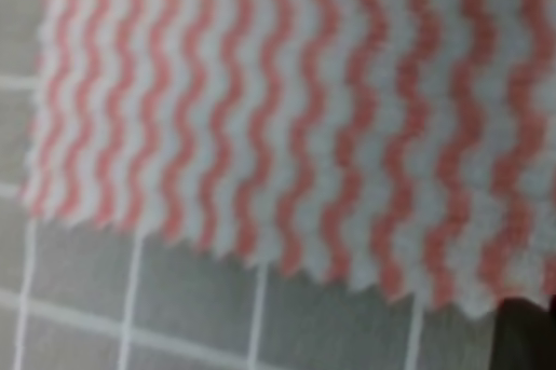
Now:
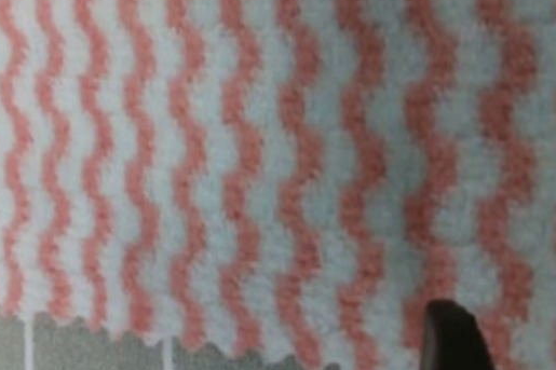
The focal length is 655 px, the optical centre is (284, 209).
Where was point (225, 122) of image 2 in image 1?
[346, 83]
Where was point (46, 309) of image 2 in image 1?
[160, 228]
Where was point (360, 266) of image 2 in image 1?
[448, 212]
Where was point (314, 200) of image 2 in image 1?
[416, 154]
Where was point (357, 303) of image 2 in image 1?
[442, 242]
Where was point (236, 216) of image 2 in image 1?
[344, 162]
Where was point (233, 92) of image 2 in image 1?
[358, 58]
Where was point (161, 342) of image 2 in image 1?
[258, 266]
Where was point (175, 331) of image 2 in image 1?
[273, 256]
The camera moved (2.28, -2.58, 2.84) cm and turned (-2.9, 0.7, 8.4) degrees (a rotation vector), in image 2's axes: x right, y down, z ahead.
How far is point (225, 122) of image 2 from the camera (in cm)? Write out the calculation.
Match in image 1: (346, 83)
Lens distortion: small
With the camera's turn undone = (346, 83) rotated by (2.9, -0.7, -8.4) degrees = (317, 41)
Parallax in x = 317 − 225 = 92 px
Pixels from centre = 317 − 284 = 33 px
Depth = (focal length × move right − pixels from centre × move ahead) / parallax = (655 × 2.28 − 33 × 2.84) / 92 = (1493.4 − 93.72) / 92 = 1399.68 / 92 = 15.2 cm
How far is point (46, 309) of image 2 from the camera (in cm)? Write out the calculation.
Match in image 1: (160, 228)
Lens distortion: small
With the camera's turn undone = (160, 228) rotated by (2.9, -0.7, -8.4) degrees = (154, 213)
Parallax in x = 154 − 46 = 108 px
Pixels from centre = 154 − 284 = -130 px
Depth = (focal length × move right − pixels from centre × move ahead) / parallax = (655 × 2.28 − (-130) × 2.84) / 108 = (1493.4 − (-369.2)) / 108 = 1862.6 / 108 = 17.2 cm
